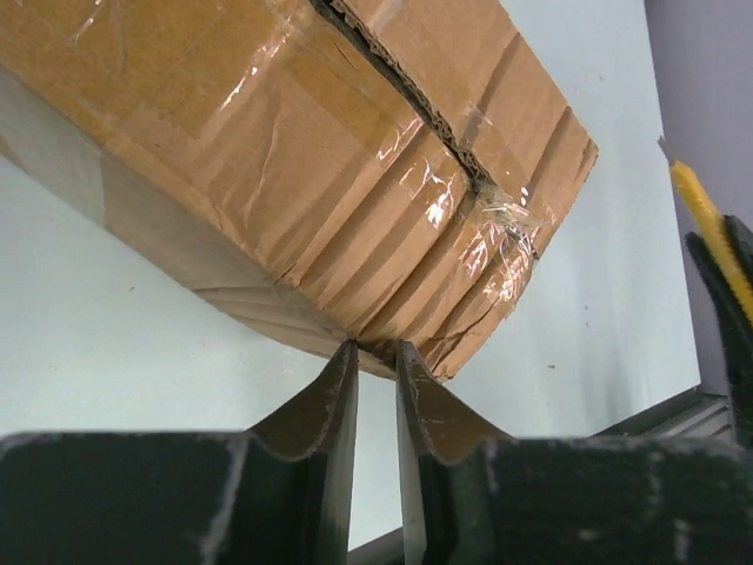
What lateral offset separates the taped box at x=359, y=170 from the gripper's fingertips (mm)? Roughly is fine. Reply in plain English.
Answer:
Estimate: 4 mm left.
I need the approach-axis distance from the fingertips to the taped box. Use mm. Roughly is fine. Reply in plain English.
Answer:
Around 33 mm to go.
